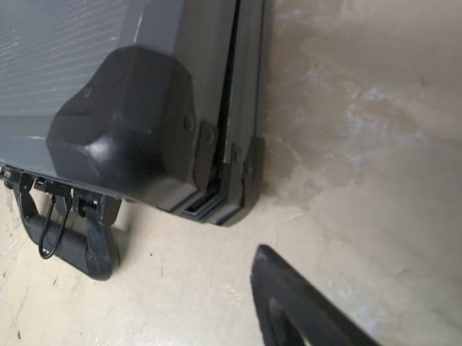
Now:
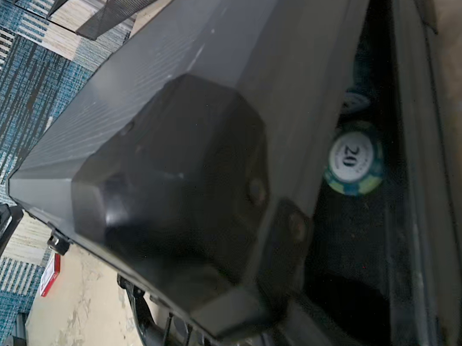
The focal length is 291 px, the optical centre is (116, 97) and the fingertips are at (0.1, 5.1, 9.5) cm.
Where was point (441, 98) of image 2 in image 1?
[267, 10]
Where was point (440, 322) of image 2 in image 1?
[234, 147]
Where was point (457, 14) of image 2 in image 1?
out of view
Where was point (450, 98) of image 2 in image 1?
[273, 11]
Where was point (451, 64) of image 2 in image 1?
out of view
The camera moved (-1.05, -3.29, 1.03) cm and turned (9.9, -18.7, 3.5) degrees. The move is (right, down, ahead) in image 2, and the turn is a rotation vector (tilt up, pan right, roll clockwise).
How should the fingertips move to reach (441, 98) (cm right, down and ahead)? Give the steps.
Match in image 1: (267, 10)
Lens distortion: small, but non-square pixels can throw off triangulation
Estimated depth ≈ 14.7 cm
Right of the camera = (x - centre x) × depth / focal length = (441 - 116) × 14.7 / 291 = 16.4 cm
Down from the camera = (y - centre y) × depth / focal length = (98 - 97) × 14.7 / 291 = 0.1 cm
From the fingertips = (right, down, depth) - fingertips = (16.4, 0.1, 14.7) - (0.1, 5.1, 9.5) = (16.3, -5.0, 5.2) cm
Would closing now pinch that exact spot? no
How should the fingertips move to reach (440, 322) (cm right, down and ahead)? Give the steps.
Match in image 1: (234, 147)
Lens distortion: small, but non-square pixels can throw off triangulation
Estimated depth ≈ 10.0 cm
Right of the camera ≈ 11.2 cm
Down from the camera ≈ 7.2 cm
From the fingertips = (right, down, depth) - fingertips = (11.2, 7.2, 10.0) - (0.1, 5.1, 9.5) = (11.1, 2.1, 0.5) cm
Would closing now pinch that exact spot? no
